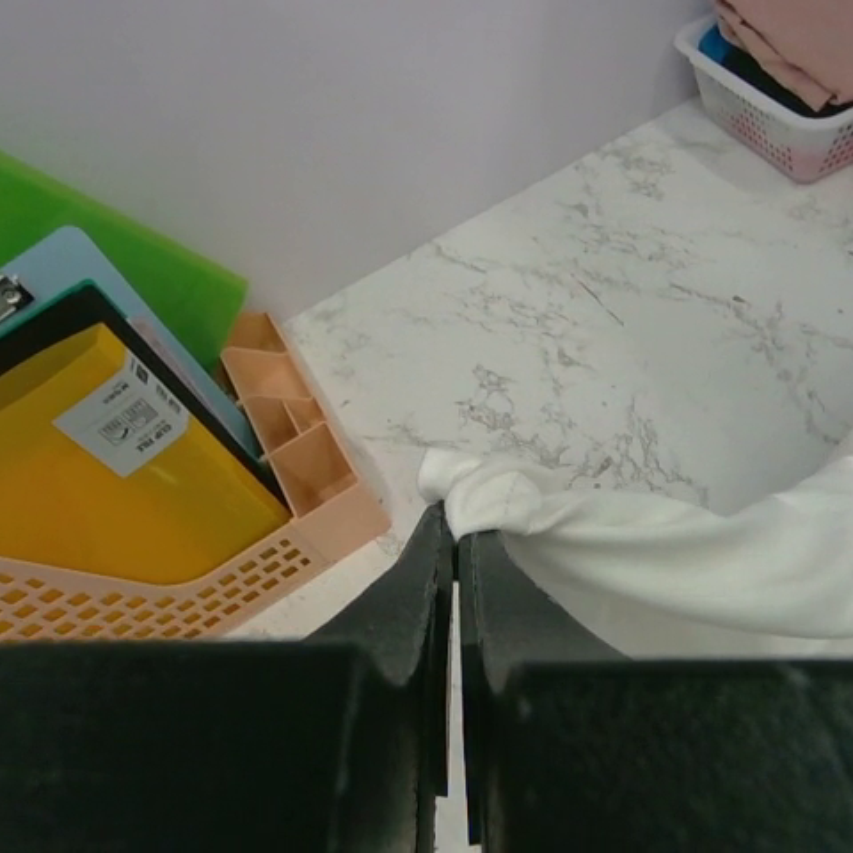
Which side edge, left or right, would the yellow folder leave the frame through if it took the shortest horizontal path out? Left
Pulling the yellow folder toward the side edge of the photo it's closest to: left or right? Left
